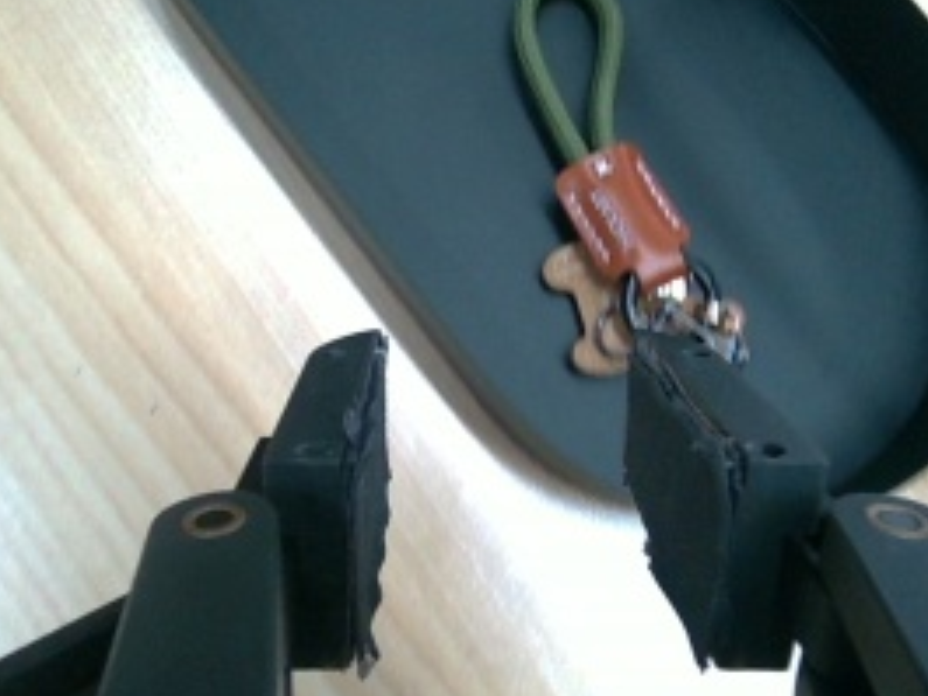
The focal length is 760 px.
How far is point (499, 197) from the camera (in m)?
0.214
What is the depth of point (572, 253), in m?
0.209
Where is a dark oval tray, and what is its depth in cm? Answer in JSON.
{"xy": [807, 113], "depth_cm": 22.4}
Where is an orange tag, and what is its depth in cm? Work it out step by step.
Location: (632, 229)
Opposite edges: (589, 158), (663, 281)
Apparent size = sqrt((663 - 589)^2 + (281 - 158)^2) = 144 px
Physical size: about 3.8 cm
Depth = focal length * physical size / apparent size = 760 * 3.8 / 144 = 20.1 cm
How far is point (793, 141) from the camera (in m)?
0.222
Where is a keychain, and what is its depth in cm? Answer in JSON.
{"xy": [642, 288], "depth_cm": 20.3}
